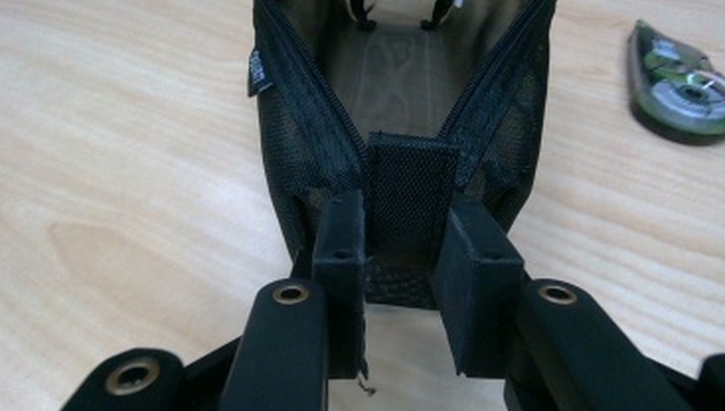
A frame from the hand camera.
In the depth comparison of the dispenser seen at 690,85 and the surface at 518,125, the closer one is the surface at 518,125.
The image puts the pouch seen at 403,82 at a depth of 233 mm.
Comparing the surface at 700,68 with the surface at 591,242, the nearer to the camera is the surface at 591,242.
The scene depth at the surface at 563,32 is 276 mm.
From the lens, the surface at 52,192 is about 184 mm away.
